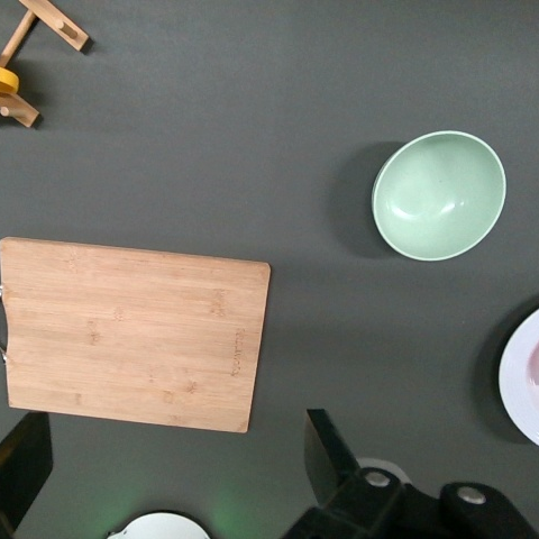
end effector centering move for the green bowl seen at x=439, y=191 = right: 10.7 inches / up: 5.0 inches
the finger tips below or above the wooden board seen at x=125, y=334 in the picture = below
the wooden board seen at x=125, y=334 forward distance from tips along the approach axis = 15.2 inches
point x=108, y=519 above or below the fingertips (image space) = below
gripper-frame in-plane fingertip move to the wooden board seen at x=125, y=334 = left: 3.7 inches / down: 1.9 inches
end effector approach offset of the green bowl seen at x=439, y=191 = 13.2 inches
